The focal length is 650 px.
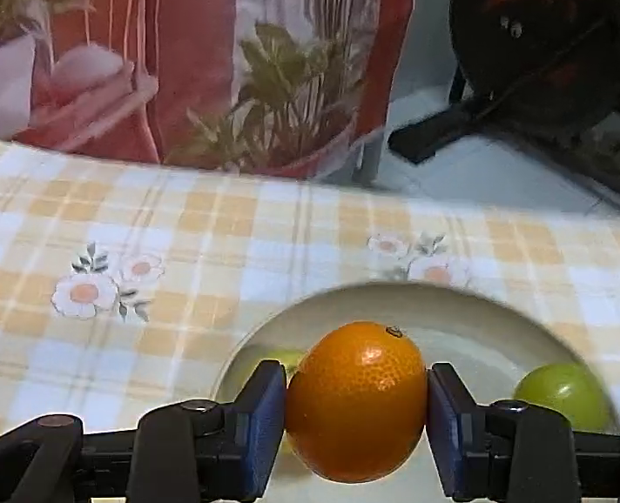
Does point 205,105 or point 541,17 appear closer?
point 205,105

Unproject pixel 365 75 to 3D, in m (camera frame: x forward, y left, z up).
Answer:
(0.981, -0.084, 0.273)

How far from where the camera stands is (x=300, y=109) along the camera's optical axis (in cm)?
88.8

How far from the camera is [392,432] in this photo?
0.462ft

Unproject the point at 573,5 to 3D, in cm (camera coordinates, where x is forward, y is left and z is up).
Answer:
(118.5, -53.5, 50.2)

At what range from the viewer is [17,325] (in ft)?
1.116

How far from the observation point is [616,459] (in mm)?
90

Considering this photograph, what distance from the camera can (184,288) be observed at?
14.82 inches

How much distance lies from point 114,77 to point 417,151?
0.923 metres

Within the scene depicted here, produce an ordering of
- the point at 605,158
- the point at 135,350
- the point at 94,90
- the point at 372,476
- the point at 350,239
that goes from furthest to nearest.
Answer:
the point at 605,158, the point at 94,90, the point at 350,239, the point at 135,350, the point at 372,476

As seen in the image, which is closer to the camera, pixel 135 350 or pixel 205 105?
pixel 135 350

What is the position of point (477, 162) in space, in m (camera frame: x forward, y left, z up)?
(1.451, -0.384, 0.204)

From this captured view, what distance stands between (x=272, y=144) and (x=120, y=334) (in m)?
0.572

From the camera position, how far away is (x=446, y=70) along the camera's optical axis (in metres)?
1.664

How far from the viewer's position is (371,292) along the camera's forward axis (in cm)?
34.9

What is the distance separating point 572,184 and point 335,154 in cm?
68.9

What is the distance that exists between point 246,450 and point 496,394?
0.802 feet

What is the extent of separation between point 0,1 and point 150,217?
234 mm

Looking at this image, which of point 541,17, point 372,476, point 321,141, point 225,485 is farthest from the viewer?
point 541,17

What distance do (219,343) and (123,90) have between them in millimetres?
379

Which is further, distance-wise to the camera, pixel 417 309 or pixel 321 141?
pixel 321 141

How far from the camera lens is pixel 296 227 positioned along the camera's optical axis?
431 millimetres

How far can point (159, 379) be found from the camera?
0.324m
